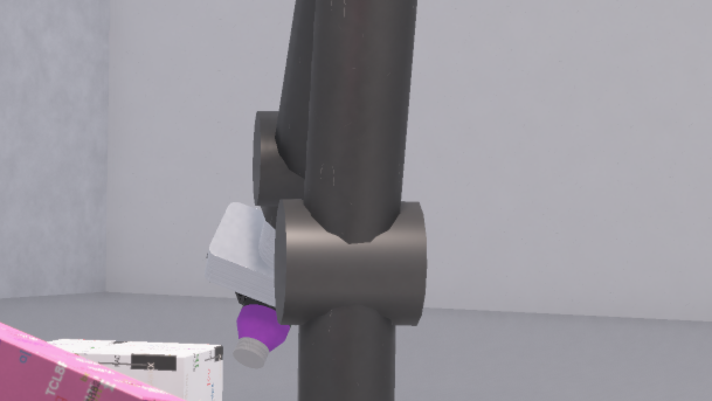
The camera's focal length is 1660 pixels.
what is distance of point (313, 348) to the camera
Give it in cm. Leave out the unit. 98
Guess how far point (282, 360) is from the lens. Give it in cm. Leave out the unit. 246
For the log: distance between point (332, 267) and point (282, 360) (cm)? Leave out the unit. 151
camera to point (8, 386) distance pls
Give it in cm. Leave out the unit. 57
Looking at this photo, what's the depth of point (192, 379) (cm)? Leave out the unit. 79
